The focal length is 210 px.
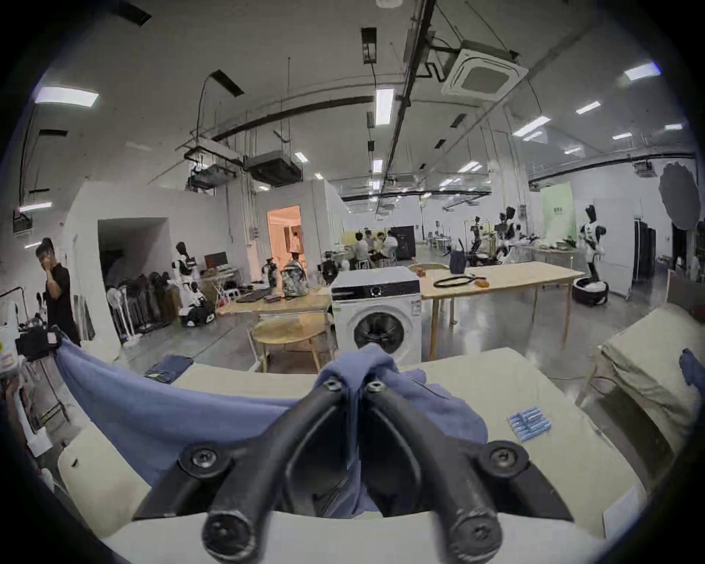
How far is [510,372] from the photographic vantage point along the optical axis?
0.653m

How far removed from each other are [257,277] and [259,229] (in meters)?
1.550

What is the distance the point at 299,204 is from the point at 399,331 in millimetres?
5664

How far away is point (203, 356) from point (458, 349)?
304.9cm

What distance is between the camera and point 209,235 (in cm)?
487.6

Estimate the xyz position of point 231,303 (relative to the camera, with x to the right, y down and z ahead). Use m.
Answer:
(-1.071, 0.184, 1.642)

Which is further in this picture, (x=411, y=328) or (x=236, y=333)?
(x=236, y=333)

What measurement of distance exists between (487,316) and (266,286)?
354.8 centimetres

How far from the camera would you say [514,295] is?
3003mm

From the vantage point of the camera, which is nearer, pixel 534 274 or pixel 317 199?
pixel 534 274

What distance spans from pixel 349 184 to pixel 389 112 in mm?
4467

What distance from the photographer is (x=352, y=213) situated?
7.555m

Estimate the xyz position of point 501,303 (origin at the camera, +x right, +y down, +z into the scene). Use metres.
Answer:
(2.415, 0.344, 2.831)

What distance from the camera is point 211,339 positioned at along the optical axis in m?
2.622

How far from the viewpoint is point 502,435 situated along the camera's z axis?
1.315 feet

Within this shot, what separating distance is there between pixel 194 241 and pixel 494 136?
902.6 centimetres

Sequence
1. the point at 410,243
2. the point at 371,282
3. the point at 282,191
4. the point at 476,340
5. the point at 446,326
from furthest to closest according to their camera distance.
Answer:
the point at 410,243, the point at 282,191, the point at 446,326, the point at 476,340, the point at 371,282

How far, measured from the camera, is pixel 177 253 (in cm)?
379.7

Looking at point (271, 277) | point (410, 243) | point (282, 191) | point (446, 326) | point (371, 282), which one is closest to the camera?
point (371, 282)

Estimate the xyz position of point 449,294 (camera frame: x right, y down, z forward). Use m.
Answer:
(0.650, 0.080, 1.299)

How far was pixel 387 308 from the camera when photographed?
52.69 inches

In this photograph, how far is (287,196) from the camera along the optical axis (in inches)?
233.98
